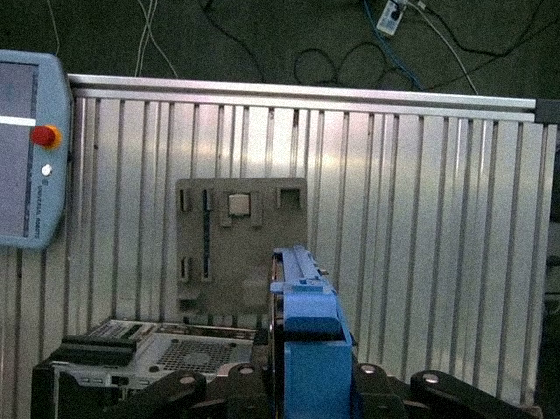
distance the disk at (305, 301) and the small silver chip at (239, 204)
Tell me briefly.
Roughly 43.3 cm in a straight line.
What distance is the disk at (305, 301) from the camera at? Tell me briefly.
11.5 cm or so.
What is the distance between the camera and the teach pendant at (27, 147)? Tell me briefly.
About 52.3 cm.
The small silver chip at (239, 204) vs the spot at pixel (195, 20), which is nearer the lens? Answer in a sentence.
The small silver chip at (239, 204) is closer.
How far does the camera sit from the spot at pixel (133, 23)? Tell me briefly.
140.6 cm, roughly.
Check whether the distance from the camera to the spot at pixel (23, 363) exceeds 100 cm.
no
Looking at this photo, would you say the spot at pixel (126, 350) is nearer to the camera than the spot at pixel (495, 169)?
yes
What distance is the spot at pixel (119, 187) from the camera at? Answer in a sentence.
I'd estimate 56.1 cm.
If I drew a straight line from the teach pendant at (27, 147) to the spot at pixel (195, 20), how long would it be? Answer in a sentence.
My estimate is 111.8 cm.
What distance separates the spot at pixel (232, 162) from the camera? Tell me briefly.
55.7 cm, roughly.
